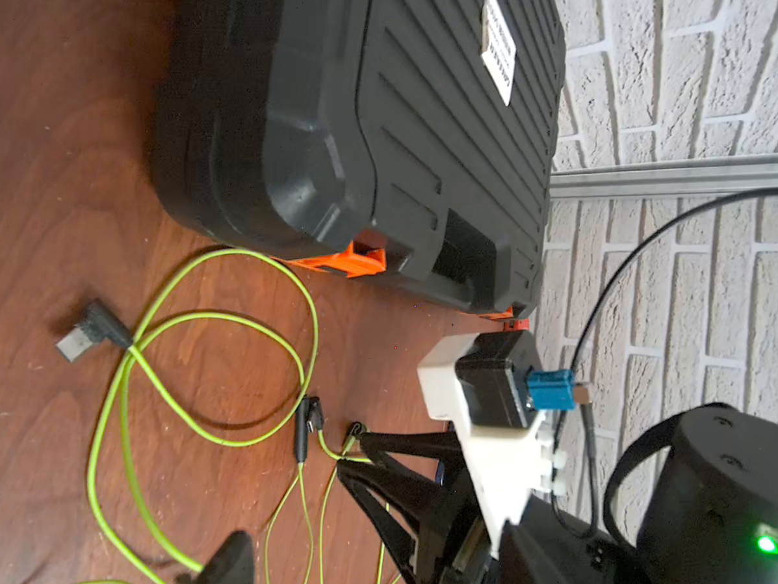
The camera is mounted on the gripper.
In image space from the wrist cam, does the gripper go up or down toward the large black ribbed case near (374,95)?
Up, toward the large black ribbed case near (374,95).

How far must the end effector move forward until its tips are level with the large black ribbed case near (374,95)?
Approximately 122 millimeters.

